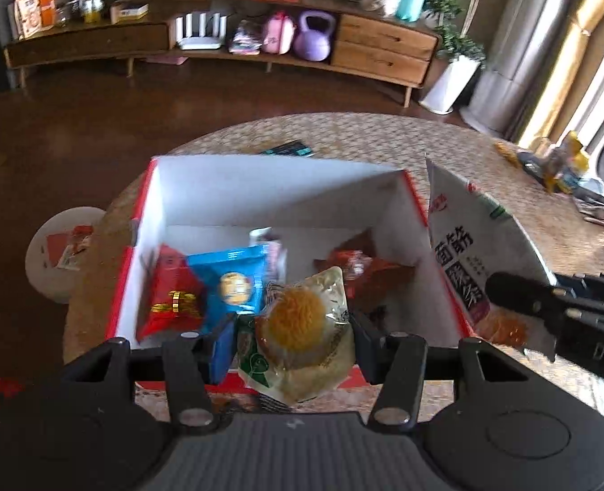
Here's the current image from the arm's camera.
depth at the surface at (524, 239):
149 mm
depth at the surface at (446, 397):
317 mm
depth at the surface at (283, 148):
498 mm
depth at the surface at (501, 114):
1597 mm
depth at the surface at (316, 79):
1728 mm
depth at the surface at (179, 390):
68 mm
